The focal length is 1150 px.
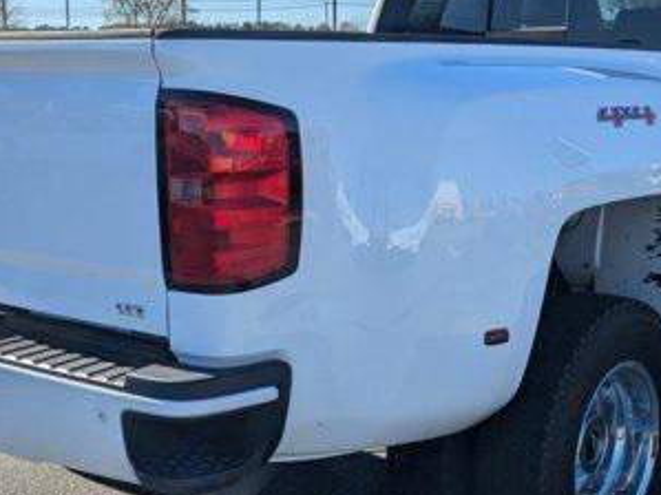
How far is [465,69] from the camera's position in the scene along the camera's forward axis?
286 cm

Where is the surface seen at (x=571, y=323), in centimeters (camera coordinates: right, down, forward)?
(69, 22, 328)

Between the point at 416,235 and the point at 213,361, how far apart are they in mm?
561

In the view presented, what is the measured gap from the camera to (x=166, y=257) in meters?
2.59

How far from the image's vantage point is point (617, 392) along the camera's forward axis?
3620 mm

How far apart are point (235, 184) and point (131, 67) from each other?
1.23 ft

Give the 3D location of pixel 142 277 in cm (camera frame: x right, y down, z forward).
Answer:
(-43, 7, 265)

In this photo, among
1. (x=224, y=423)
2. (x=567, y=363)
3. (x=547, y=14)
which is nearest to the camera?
(x=224, y=423)

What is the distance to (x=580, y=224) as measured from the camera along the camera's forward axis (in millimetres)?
3806

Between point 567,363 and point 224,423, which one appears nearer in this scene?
point 224,423

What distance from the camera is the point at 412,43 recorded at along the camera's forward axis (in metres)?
2.82

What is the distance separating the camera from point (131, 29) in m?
2.69

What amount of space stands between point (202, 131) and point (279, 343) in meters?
0.50

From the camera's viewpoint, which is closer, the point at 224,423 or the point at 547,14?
the point at 224,423

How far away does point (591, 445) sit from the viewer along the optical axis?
11.7 ft

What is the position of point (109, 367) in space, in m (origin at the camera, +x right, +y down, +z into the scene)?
(-0.50, 0.28, 2.63)

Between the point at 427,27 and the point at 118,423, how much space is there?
3605mm

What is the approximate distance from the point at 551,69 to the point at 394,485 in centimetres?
188

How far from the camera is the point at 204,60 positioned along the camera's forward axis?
2.52m

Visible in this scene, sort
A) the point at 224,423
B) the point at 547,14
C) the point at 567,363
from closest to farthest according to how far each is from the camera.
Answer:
the point at 224,423 → the point at 567,363 → the point at 547,14

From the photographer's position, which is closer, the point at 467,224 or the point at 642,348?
the point at 467,224

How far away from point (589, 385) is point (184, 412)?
1318 mm

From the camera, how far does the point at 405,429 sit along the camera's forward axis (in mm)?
2854
